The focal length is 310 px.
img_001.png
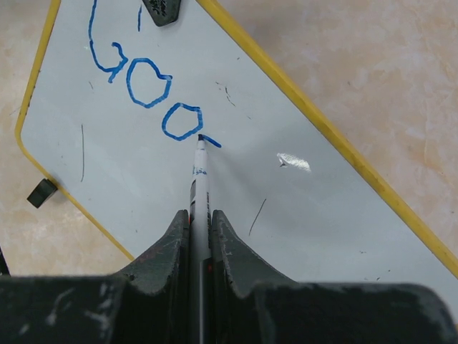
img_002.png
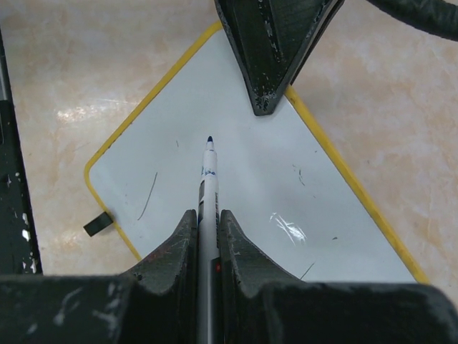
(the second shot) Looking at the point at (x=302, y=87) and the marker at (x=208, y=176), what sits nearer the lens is the marker at (x=208, y=176).
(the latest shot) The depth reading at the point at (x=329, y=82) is 413 millimeters.
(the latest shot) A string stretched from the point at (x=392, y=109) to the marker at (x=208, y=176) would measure 366 millimeters.
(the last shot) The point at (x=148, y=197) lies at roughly 267 millimeters from the camera.
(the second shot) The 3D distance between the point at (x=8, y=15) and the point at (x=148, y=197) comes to 277 millimeters.
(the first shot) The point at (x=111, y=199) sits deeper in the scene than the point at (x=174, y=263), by 166 millimeters.
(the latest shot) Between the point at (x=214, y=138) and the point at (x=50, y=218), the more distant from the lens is the point at (x=50, y=218).
